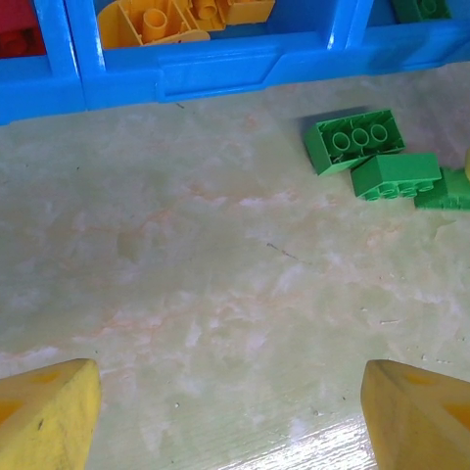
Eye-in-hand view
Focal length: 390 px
Operator: Would a robot be mistaken if it reported that the green lego at <388, 176> appears right of the red lego at <5, 24> in the camera image? Answer in JSON.
Robot: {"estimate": "no"}
Operator: If a strip of tape covers one side edge of the picture far enough to hide the green lego at <388, 176> but not the red lego at <5, 24>, which edge is it on: right or left? Answer in JSON.
Robot: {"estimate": "right"}
Operator: If the screen darkens row by row starting at the top, which of the red lego at <5, 24> or the green lego at <388, 176> goes dark first? Answer in JSON.
Robot: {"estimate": "the red lego"}
